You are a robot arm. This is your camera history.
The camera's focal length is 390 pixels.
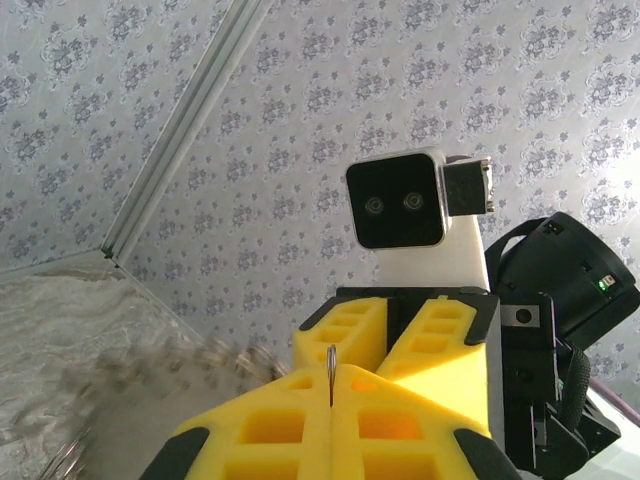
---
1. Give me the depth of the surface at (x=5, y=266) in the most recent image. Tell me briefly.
62.1 centimeters from the camera.
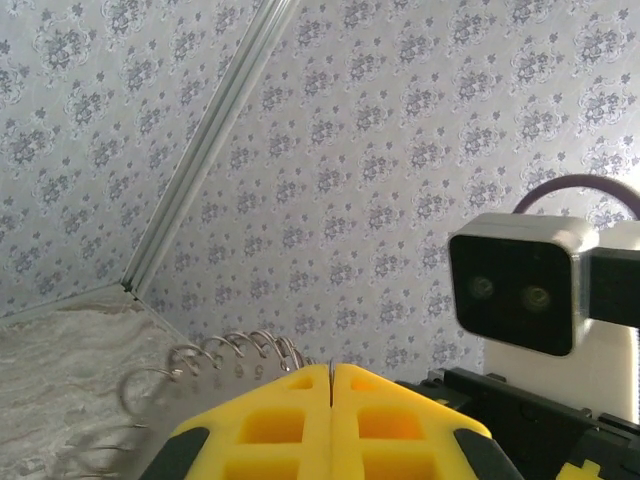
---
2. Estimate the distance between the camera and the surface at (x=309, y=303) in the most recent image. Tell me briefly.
About 76.6 centimeters from the camera.
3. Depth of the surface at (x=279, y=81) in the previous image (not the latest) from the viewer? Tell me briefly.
68.7 centimeters.
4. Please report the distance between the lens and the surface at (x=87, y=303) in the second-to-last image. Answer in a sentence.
It's about 65.7 centimeters away.
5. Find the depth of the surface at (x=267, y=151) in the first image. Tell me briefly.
Roughly 71.9 centimeters from the viewpoint.
